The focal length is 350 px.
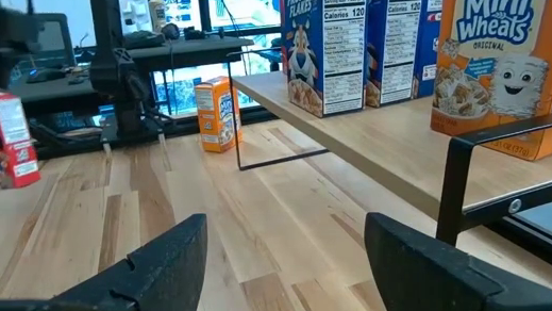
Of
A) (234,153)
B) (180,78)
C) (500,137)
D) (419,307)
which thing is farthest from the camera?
(180,78)

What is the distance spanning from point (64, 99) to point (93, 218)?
0.68 metres

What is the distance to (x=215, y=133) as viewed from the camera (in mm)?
619

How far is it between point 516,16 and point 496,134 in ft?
0.26

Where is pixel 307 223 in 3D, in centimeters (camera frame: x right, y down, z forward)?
(3.7, 8.1, 41.2)

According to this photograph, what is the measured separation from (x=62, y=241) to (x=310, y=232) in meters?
0.30

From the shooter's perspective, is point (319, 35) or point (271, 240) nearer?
point (319, 35)

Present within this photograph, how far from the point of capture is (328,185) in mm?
496

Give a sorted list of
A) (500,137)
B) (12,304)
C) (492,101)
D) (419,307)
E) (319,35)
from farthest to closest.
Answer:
(319,35) > (492,101) > (500,137) > (419,307) > (12,304)

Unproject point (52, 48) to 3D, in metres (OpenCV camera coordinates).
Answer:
(-1.039, -0.497, 1.551)

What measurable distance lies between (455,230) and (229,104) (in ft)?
1.69

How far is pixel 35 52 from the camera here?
46.8 centimetres

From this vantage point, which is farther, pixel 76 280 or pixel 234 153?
pixel 234 153

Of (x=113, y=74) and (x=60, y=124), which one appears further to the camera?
(x=60, y=124)

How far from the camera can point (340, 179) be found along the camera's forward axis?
512 millimetres

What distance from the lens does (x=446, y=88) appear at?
0.24 m

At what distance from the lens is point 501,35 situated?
0.20m

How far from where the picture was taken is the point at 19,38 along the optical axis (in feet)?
1.36

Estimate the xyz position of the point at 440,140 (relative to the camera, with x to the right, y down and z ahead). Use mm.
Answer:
(108, -10, 233)

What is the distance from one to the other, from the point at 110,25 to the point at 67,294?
0.68 m

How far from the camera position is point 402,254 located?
0.272 feet

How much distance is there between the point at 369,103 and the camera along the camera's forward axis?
31.4 cm

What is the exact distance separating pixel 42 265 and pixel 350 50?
1.250ft
